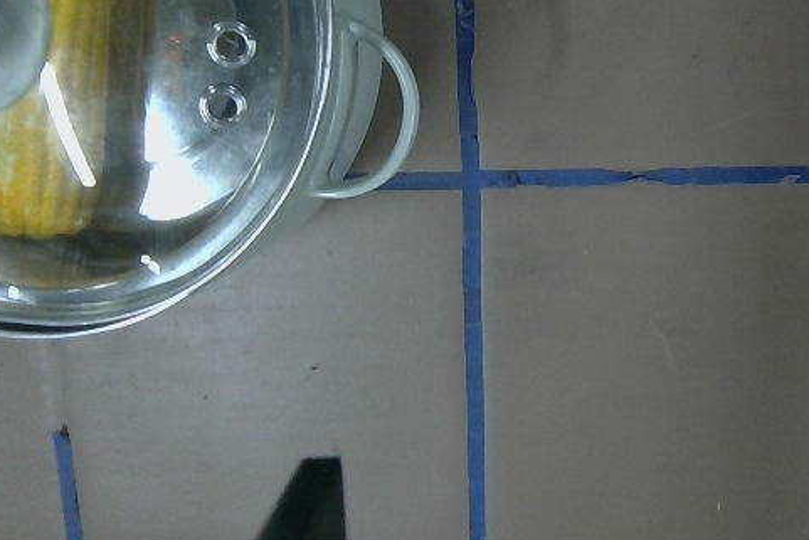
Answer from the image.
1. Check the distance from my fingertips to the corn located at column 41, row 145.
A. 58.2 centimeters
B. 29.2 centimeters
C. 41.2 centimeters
B
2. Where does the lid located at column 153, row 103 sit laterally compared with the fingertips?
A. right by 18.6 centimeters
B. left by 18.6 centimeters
B
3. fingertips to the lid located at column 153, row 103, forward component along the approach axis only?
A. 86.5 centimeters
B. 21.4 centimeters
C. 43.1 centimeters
B
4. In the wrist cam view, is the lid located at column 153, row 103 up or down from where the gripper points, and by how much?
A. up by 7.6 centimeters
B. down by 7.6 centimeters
A
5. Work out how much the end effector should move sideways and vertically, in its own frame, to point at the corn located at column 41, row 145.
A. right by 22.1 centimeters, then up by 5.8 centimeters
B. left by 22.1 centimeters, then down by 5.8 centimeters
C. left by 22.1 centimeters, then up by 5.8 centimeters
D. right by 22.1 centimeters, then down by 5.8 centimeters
C
